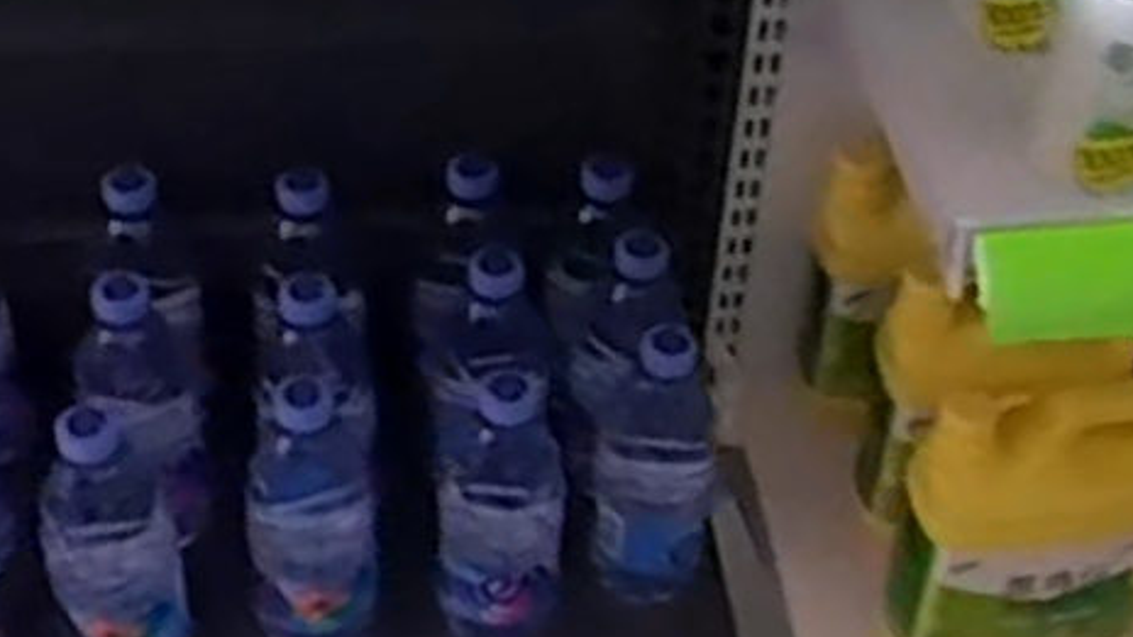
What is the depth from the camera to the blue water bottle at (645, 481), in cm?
102.3
